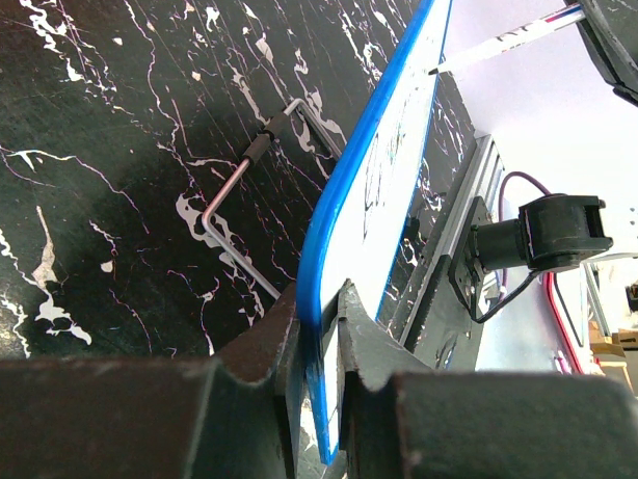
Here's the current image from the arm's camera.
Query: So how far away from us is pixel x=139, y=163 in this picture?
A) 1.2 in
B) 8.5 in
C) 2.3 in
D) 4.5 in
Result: B
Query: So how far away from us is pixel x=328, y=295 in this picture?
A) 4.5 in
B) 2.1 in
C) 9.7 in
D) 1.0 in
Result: A
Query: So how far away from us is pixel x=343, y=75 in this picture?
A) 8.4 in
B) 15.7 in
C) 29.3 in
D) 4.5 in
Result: B
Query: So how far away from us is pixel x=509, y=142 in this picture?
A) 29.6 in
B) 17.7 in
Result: A
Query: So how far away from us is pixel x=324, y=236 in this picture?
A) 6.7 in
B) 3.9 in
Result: B
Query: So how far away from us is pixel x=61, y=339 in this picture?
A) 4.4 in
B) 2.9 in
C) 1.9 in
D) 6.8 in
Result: D
